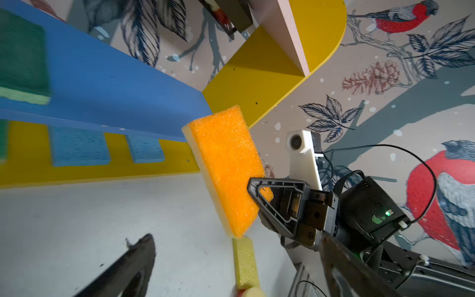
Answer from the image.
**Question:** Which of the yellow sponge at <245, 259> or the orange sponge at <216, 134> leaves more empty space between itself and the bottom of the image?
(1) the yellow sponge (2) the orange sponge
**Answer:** (2) the orange sponge

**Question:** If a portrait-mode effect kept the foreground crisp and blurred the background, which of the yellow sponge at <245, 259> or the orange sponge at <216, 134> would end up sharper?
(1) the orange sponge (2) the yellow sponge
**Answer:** (1) the orange sponge

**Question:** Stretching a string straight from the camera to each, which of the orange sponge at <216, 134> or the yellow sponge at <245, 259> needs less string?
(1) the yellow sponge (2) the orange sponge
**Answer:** (2) the orange sponge

